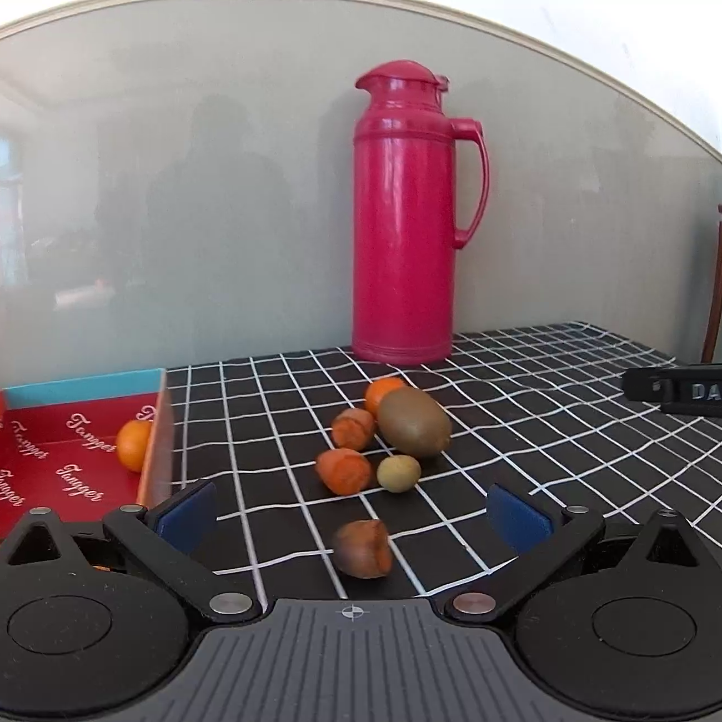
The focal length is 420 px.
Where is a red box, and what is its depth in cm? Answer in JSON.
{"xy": [48, 458], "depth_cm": 27.5}
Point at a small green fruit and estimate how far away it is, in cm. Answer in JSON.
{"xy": [398, 474], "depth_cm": 25.4}
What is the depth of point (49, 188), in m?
0.383
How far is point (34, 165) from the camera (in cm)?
36.1
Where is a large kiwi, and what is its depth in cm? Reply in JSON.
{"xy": [413, 422], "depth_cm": 28.9}
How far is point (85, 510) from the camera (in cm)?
22.4
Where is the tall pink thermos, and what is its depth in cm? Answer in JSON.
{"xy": [406, 217], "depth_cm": 44.2}
